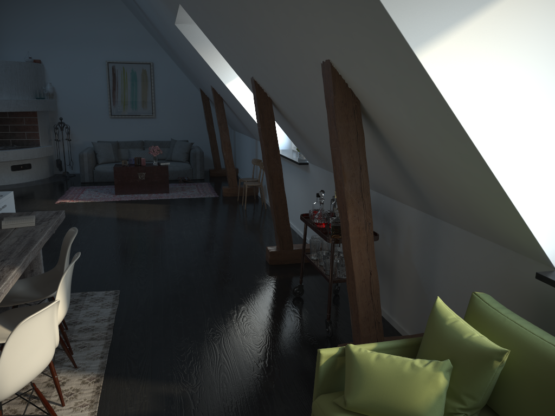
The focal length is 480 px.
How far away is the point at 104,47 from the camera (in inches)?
401

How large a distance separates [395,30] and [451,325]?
3.91 feet

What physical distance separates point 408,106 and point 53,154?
377 inches

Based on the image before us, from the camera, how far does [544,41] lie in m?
1.85

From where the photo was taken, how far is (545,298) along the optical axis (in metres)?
2.17

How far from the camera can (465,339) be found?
189 cm

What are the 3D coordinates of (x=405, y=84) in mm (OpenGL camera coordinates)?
(527, 507, -1978)

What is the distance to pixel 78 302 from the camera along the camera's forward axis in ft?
13.0

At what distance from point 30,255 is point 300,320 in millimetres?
1941

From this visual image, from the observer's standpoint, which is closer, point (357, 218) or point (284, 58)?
point (357, 218)

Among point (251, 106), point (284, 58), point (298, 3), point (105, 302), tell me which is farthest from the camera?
point (251, 106)

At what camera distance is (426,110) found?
1.99m

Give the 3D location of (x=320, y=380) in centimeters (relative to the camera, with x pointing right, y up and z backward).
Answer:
(19, -75, -209)

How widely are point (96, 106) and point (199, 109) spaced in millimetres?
2198

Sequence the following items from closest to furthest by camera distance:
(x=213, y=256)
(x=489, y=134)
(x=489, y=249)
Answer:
(x=489, y=134) < (x=489, y=249) < (x=213, y=256)

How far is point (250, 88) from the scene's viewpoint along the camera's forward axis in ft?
16.6

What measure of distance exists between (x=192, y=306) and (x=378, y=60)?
2635 mm

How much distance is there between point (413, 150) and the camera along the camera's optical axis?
2465 millimetres

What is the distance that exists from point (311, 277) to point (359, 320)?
173cm

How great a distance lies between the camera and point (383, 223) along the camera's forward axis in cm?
373

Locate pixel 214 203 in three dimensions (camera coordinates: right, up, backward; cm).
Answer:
(-102, 7, -777)

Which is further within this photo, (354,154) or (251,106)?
(251,106)

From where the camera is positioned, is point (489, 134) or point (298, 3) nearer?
point (489, 134)
